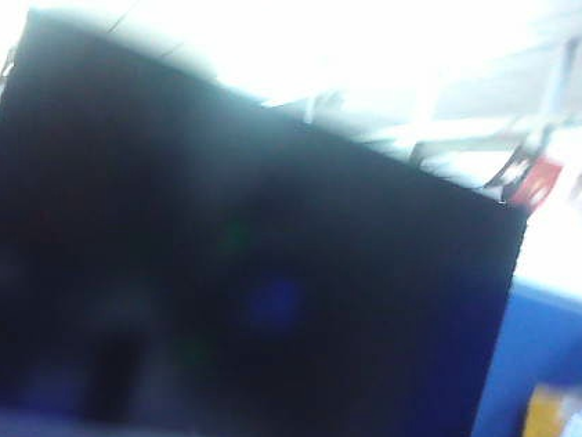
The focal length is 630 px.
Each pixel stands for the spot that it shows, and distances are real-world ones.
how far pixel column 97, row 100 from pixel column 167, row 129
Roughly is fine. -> 69 millimetres
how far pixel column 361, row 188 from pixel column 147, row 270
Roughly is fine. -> 254 millimetres
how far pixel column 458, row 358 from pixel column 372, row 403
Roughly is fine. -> 132 millimetres
